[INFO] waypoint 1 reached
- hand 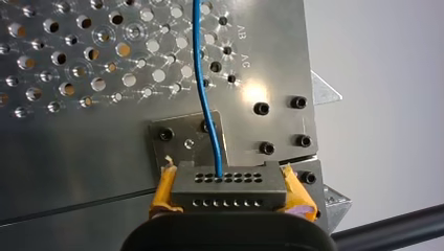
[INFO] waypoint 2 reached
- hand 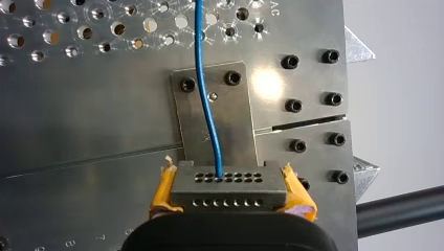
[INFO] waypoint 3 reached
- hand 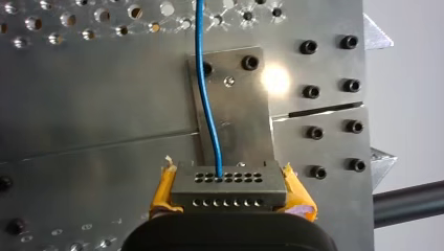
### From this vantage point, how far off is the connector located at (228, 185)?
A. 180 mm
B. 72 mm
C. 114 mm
C

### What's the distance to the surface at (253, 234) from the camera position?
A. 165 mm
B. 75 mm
B

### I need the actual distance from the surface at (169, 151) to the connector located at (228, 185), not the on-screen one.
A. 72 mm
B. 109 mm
B

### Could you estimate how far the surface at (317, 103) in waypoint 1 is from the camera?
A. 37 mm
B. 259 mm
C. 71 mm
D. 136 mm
B

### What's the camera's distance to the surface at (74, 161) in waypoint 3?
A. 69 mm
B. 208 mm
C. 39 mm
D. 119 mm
B

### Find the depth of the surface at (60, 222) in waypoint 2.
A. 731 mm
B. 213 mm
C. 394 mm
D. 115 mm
B

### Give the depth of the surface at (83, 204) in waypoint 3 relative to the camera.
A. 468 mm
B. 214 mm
B

